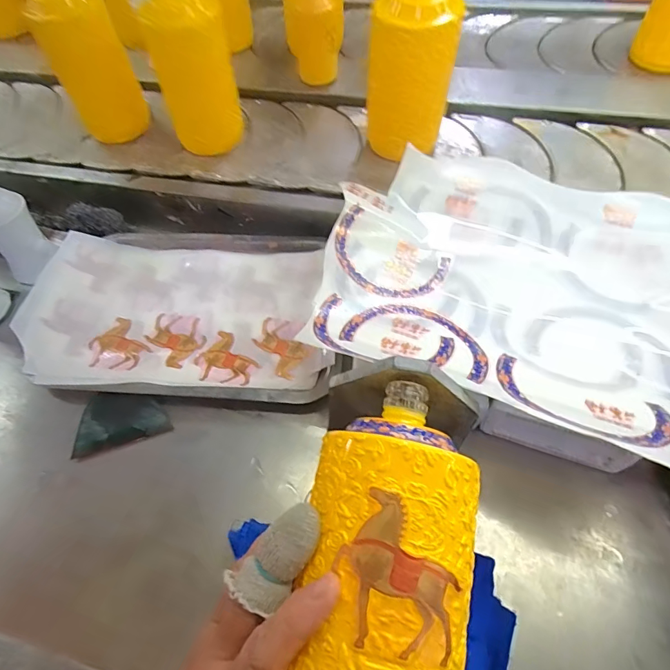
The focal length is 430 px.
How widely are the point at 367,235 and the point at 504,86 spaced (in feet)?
1.23

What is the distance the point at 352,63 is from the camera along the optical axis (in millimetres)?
614

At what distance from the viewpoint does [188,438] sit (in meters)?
0.37

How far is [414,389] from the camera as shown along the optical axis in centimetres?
25.9

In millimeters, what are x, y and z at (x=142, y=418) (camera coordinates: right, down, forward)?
(-170, 73, 368)

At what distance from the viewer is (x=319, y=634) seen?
0.635 ft

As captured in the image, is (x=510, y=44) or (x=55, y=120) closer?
(x=55, y=120)

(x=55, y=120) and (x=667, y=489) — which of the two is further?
(x=55, y=120)

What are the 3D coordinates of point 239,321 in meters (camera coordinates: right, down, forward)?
(-0.099, -0.014, 0.434)

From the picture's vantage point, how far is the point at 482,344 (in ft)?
1.14

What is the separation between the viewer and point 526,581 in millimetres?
310

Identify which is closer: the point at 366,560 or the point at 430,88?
the point at 366,560

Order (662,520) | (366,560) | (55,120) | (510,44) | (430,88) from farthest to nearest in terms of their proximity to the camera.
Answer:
(510,44) > (55,120) > (430,88) > (662,520) > (366,560)

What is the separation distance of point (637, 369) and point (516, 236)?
15.5 centimetres

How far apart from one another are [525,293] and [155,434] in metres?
0.35

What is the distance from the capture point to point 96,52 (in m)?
0.48

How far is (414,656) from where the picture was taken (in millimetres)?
184

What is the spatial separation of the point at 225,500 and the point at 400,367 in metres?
0.19

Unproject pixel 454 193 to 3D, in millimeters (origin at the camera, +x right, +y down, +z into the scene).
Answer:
(121, -146, 445)

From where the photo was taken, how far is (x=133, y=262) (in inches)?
18.27

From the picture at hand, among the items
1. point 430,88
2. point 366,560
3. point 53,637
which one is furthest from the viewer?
point 430,88

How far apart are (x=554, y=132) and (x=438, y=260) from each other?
0.29 metres

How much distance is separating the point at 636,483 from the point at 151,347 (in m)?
0.43
